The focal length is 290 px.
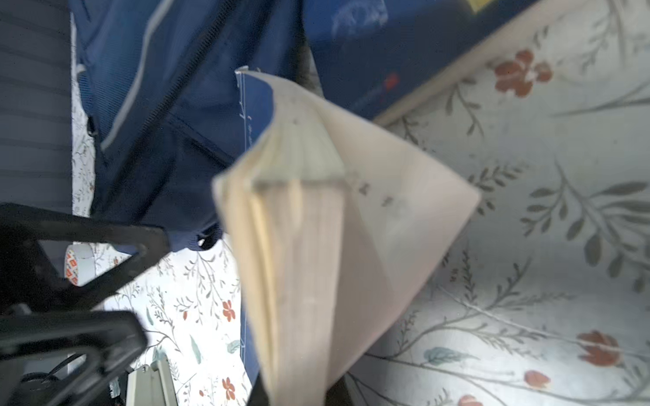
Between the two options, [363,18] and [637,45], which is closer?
[637,45]

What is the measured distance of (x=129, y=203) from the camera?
0.19m

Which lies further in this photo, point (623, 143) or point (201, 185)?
point (201, 185)

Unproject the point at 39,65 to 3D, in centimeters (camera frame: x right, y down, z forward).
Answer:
(-58.8, -26.6, 55.4)

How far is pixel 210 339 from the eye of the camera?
0.27 meters

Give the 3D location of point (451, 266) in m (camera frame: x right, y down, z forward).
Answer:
(0.060, 0.028, 0.147)

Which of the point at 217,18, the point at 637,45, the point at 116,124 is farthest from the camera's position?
the point at 116,124

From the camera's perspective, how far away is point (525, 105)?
13.0 cm

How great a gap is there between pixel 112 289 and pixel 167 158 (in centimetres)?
7.4

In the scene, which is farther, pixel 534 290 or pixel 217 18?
pixel 217 18

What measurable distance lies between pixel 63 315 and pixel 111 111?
0.25 meters

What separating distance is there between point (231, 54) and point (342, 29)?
67mm

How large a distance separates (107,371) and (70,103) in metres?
0.74

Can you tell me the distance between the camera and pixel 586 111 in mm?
119

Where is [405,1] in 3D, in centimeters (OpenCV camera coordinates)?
(3.9, -9.4, 14.7)

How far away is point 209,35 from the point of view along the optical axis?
16.4 centimetres

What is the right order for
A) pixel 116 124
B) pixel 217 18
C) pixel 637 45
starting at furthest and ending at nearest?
pixel 116 124, pixel 217 18, pixel 637 45

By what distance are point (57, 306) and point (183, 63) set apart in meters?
0.14

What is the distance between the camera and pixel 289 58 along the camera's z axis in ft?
0.61

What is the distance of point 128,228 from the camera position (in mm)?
138

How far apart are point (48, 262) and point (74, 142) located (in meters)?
0.56

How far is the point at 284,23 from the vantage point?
0.18m

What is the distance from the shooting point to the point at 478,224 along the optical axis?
14.1cm
